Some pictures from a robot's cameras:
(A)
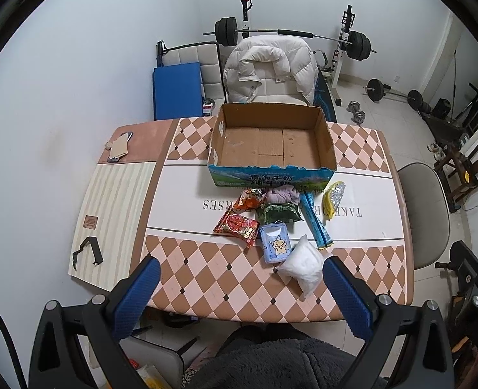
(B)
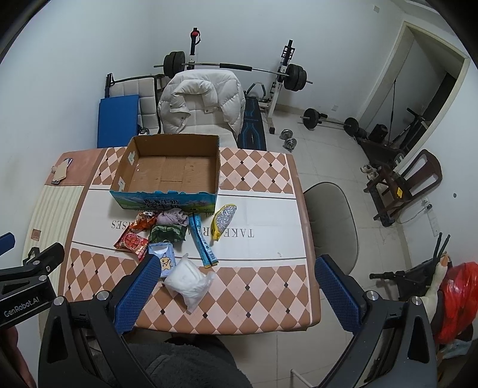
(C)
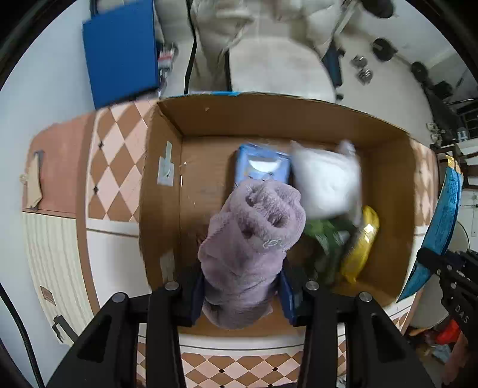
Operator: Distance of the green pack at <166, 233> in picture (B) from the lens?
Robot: 46.5 centimeters
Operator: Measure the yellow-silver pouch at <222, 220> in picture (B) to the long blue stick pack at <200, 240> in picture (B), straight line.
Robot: 8.4 centimeters
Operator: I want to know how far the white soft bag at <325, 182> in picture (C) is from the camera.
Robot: 20.6 centimeters
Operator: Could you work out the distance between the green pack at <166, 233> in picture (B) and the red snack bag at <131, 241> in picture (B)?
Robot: 10.8 centimeters
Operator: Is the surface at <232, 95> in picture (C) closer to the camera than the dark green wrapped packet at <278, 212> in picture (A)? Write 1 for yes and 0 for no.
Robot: 1
